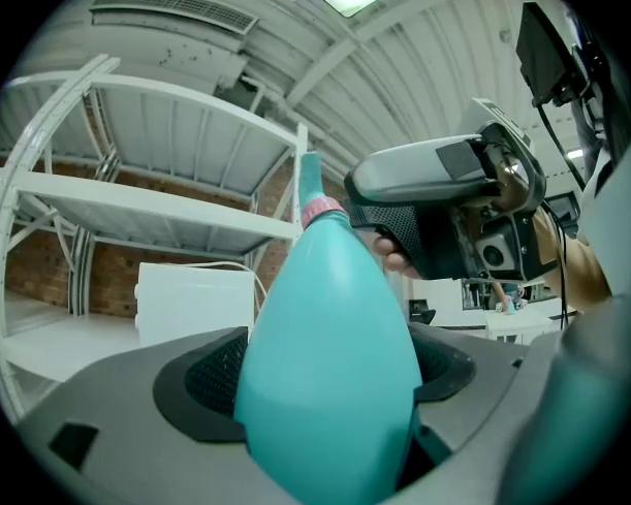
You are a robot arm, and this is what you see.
Which is closer to where the photo was taken from, the surface at (403, 281) or the surface at (289, 352)?

the surface at (289, 352)

Between the surface at (403, 281) and the surface at (289, 352), how far is it? Round it.

153 centimetres

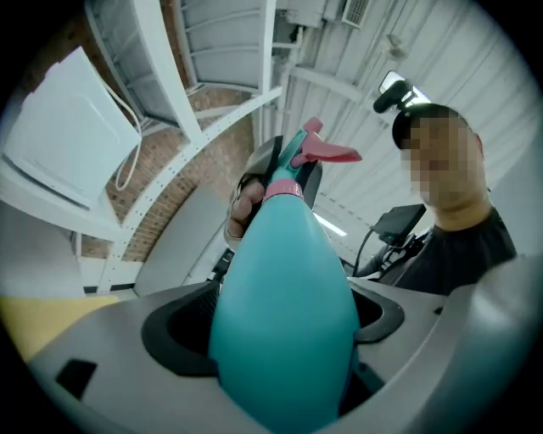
Which is closer to where the photo was taken from, the surface at (226, 191) or the surface at (159, 242)?

the surface at (159, 242)

Between the surface at (194, 148) and the surface at (159, 214), how far is it? Round it.

110 centimetres

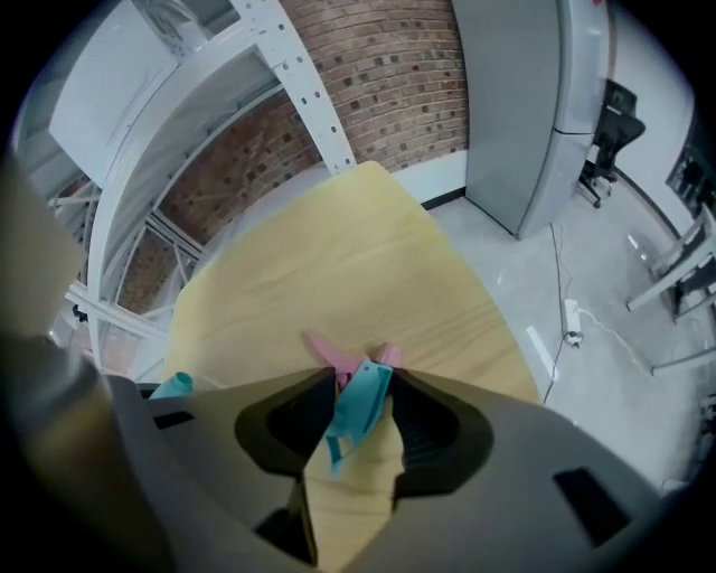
Which is closer to where the photo was taken from, the surface at (467, 358) or the surface at (412, 227)?

the surface at (467, 358)

Between the surface at (431, 246) and the surface at (459, 243), how far is it? Round it.

100 centimetres

